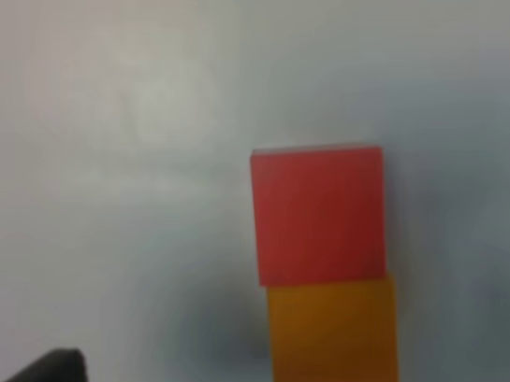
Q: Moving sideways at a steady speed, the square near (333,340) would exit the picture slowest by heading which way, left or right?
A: Left.
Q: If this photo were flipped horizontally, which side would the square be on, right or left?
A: Left.
